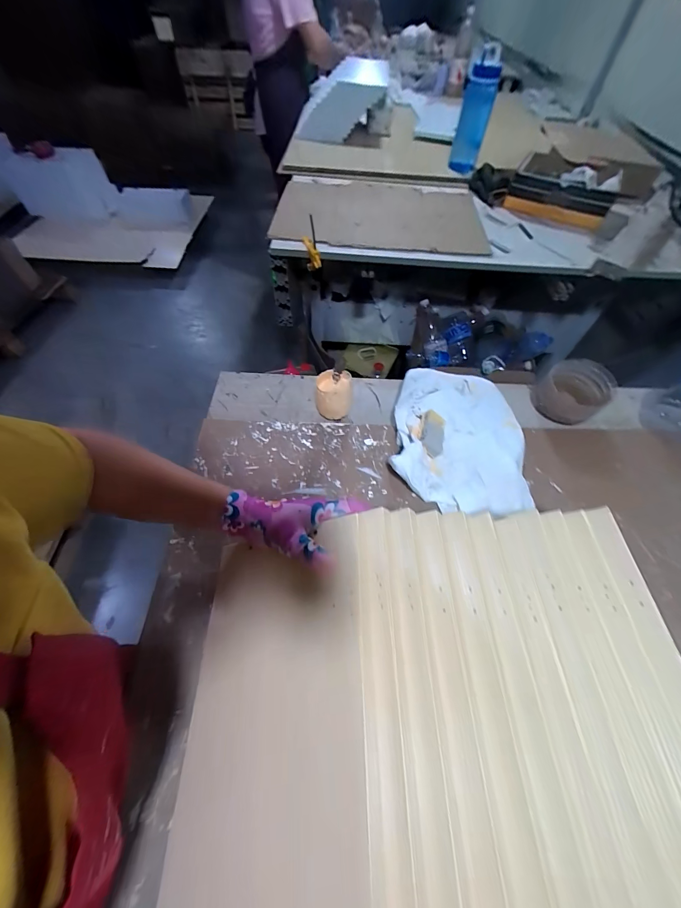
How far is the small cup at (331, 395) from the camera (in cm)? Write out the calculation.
Opposite edges: (333, 369), (333, 421)
True size ≈ 8.3 cm
Size in the image = 421 − 369 = 52 px
Focal length ≈ 320 px
Depth = focal length × true size ÷ size in the image = 320 × 8.3 ÷ 52 = 51.1 cm
